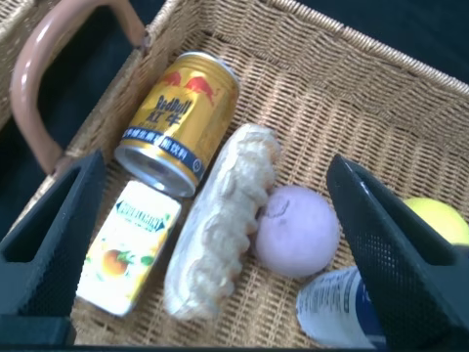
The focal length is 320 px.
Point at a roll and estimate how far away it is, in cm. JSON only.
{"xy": [223, 225], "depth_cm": 19.5}
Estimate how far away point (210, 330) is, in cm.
23.7
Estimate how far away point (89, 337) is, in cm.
22.1
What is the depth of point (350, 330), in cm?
15.8
